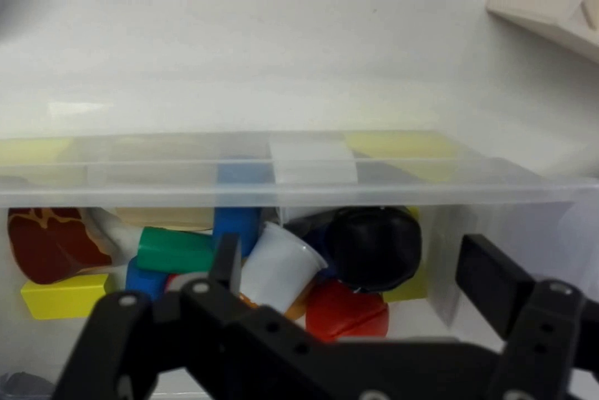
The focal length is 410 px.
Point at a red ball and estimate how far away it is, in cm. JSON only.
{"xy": [345, 310], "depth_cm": 27.2}
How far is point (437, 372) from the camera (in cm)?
8.6
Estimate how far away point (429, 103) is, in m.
0.236
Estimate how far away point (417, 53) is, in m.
0.222
